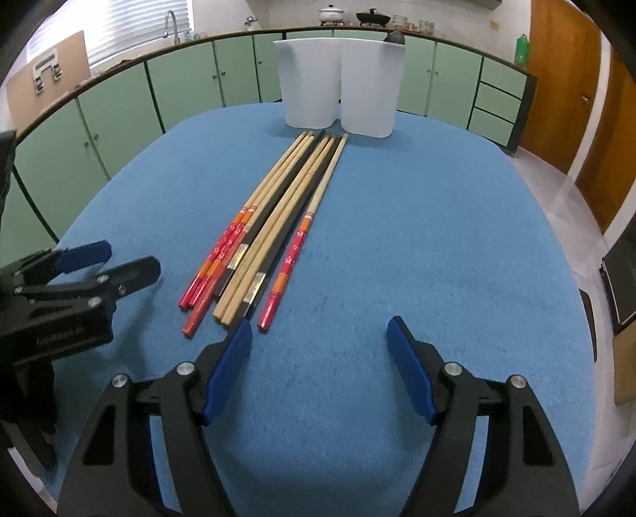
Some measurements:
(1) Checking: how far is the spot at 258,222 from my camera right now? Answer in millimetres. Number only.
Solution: 165
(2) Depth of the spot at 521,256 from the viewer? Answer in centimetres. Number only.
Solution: 14.9
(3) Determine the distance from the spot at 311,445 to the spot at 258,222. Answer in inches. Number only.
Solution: 5.5
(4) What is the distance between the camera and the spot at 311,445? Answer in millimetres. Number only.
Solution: 86
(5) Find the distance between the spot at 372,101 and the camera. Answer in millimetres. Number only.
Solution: 225
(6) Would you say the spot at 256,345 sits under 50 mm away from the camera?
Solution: no
